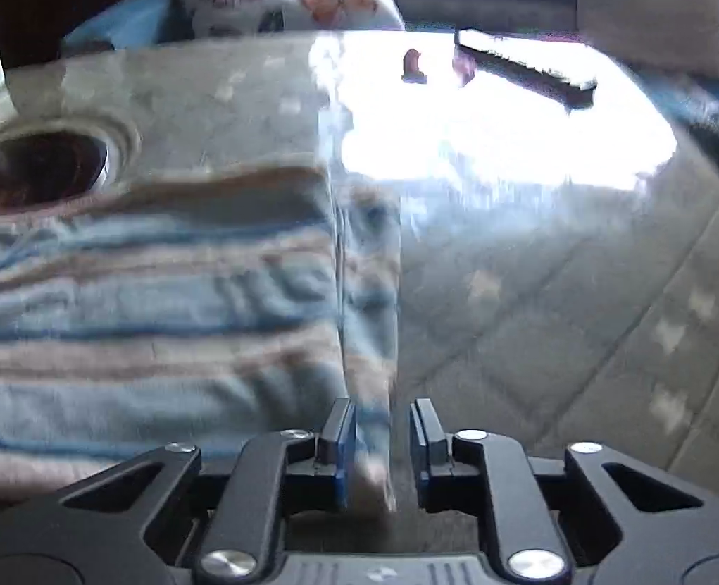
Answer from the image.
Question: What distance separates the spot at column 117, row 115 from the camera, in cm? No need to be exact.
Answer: 44 cm

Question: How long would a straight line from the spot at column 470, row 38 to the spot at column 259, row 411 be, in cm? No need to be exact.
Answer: 48 cm

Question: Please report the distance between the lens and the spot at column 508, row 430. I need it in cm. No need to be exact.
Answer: 20 cm

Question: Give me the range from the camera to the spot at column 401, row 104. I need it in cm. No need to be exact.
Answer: 42 cm

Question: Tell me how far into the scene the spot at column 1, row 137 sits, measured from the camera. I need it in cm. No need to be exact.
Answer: 43 cm

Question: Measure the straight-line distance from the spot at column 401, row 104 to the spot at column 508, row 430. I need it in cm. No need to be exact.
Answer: 31 cm

